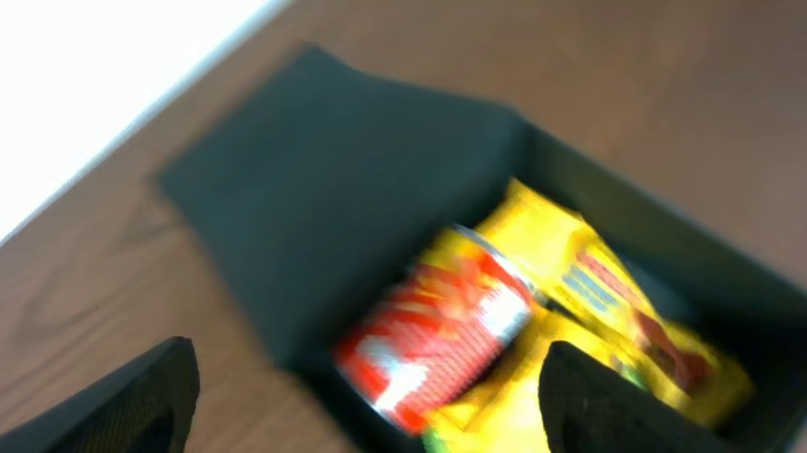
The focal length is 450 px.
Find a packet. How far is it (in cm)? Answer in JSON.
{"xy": [443, 323], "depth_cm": 23.1}
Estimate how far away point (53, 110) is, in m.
0.397
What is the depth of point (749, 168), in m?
0.301
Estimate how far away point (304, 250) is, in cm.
27.1
